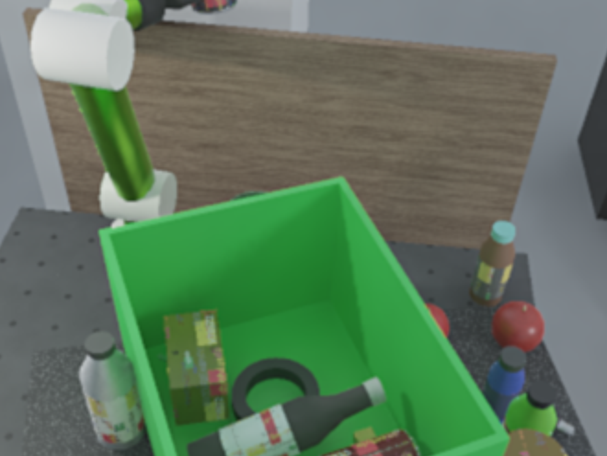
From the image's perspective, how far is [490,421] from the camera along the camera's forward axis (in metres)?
0.724

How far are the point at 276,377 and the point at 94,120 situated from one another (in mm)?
392

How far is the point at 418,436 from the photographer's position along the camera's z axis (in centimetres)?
90.8

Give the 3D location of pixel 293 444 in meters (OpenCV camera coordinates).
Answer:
(-0.011, 0.243, 0.872)

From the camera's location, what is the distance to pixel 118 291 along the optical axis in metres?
0.832

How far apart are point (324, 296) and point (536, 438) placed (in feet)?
1.308

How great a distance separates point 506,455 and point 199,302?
0.441m

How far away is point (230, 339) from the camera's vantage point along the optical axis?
1064 mm

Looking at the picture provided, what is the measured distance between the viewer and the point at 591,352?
2.214 meters

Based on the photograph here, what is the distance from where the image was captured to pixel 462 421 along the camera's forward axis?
78.1 cm

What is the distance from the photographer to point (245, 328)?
1.078 m

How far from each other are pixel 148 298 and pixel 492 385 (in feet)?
1.435

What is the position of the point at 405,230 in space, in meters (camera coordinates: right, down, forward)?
(0.190, 0.006, 1.454)

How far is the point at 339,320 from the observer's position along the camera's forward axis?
1092 millimetres
